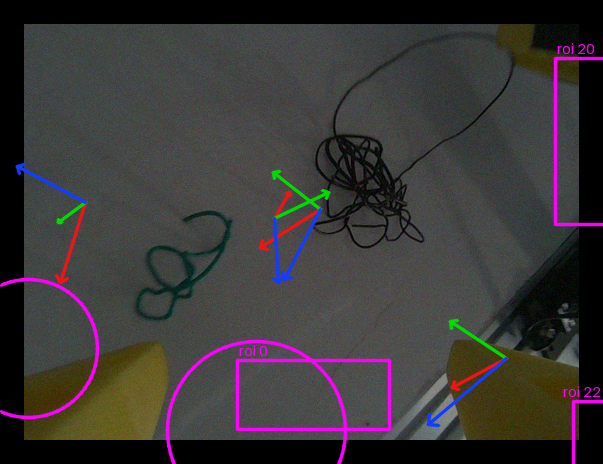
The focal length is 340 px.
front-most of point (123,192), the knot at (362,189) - Point (123,192).
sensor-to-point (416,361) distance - 276 millimetres.
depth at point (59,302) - 176 millimetres.
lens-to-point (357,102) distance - 274 millimetres.
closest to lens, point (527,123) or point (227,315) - Point (227,315).
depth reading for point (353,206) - 258 millimetres.
